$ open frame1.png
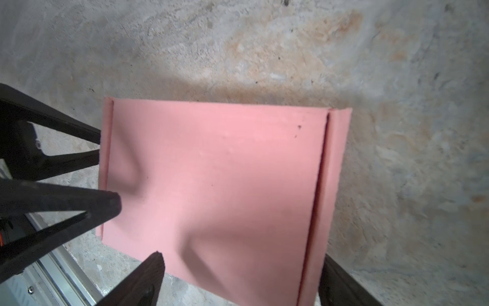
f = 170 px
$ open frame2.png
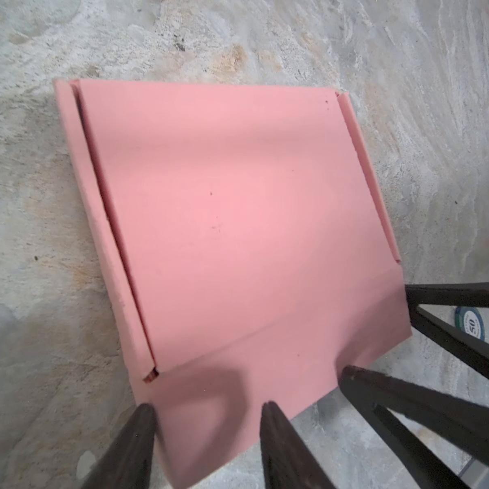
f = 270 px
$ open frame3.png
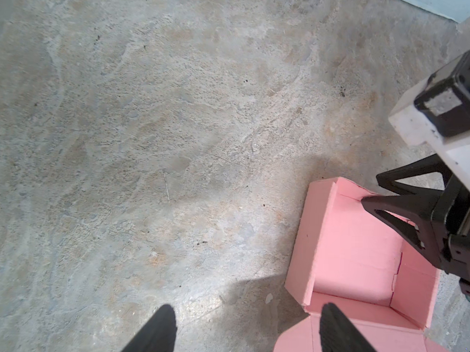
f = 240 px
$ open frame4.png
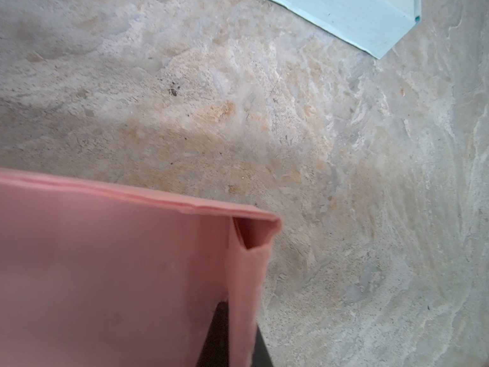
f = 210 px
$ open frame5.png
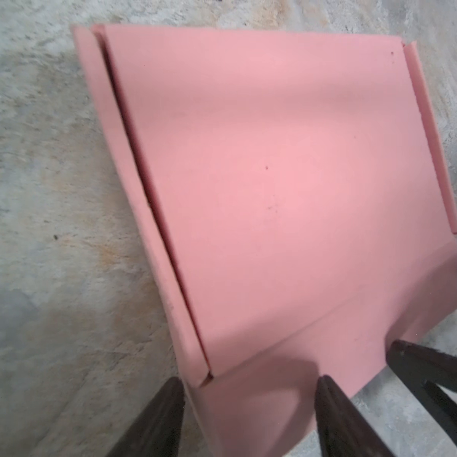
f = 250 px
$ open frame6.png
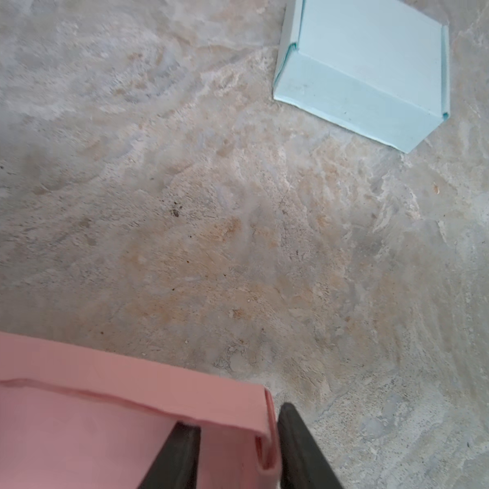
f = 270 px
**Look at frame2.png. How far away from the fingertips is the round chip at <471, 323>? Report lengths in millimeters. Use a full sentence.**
The Euclidean distance from the gripper fingertips to the round chip at <471, 323> is 288 mm.

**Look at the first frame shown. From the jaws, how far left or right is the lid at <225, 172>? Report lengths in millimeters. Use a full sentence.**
Relative to the jaws, the side-to-side position of the lid at <225, 172> is 5 mm left.

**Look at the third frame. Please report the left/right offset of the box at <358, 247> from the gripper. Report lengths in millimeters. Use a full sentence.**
I need to move sideways to line up with the box at <358, 247>, and the move is 127 mm right.

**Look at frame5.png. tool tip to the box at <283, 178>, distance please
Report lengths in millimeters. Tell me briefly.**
Distance from the fingertips to the box at <283, 178>: 76 mm.

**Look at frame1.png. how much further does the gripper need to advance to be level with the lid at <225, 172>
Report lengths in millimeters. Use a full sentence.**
The remaining forward travel before the fingers are even with the lid at <225, 172> is 21 mm.

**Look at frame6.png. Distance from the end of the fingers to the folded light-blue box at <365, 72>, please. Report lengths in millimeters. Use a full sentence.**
The distance separating the folded light-blue box at <365, 72> from the fingertips is 263 mm.

